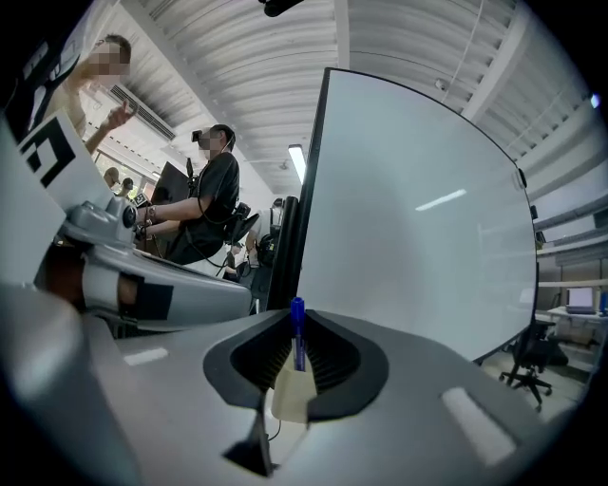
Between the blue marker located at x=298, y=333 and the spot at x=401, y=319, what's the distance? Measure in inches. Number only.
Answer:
8.0
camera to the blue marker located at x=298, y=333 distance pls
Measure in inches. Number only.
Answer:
3.9
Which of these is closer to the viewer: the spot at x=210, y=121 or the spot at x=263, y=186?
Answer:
spot at x=210, y=121
